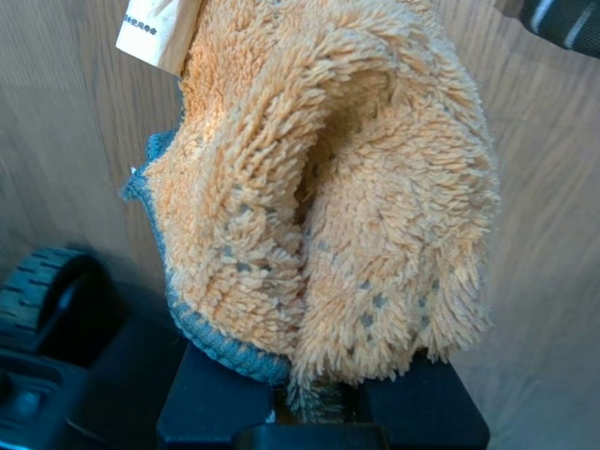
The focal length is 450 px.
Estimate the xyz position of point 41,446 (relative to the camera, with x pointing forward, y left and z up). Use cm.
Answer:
(32.7, 20.2, -17.4)

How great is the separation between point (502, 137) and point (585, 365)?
294mm

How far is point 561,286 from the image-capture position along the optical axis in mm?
448

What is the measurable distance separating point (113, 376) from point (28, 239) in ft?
0.757

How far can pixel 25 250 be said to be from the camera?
547mm

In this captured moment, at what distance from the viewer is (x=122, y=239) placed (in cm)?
50.6

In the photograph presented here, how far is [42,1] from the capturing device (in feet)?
1.153

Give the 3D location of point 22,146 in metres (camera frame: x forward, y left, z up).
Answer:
(0.446, 0.297, 0.084)

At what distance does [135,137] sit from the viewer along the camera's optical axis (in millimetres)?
419

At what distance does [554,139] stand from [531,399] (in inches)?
13.28

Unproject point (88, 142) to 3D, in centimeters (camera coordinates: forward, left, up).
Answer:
(43.0, 21.5, 8.4)

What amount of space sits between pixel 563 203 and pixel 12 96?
20.44 inches

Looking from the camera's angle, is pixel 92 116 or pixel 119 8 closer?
pixel 119 8

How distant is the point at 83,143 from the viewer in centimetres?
43.2

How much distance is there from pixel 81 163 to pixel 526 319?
0.493 m

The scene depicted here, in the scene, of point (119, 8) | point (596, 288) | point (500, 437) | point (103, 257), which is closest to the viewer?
point (119, 8)

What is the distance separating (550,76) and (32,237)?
568 mm

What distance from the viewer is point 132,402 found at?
1.321 feet

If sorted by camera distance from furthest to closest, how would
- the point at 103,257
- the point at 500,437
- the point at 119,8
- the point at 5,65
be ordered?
1. the point at 500,437
2. the point at 103,257
3. the point at 5,65
4. the point at 119,8

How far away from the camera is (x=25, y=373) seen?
380mm

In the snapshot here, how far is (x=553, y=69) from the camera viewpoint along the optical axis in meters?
0.337

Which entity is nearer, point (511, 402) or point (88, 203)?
point (88, 203)
